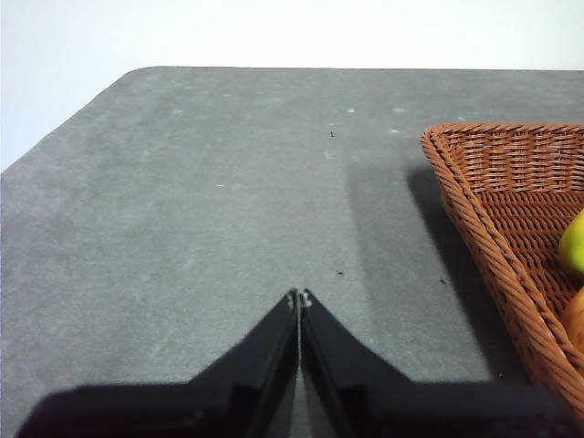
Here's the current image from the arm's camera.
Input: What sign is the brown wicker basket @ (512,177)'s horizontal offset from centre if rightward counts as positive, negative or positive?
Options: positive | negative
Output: positive
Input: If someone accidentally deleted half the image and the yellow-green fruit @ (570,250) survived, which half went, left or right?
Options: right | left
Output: left
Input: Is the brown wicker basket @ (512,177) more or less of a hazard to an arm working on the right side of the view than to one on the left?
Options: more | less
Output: more
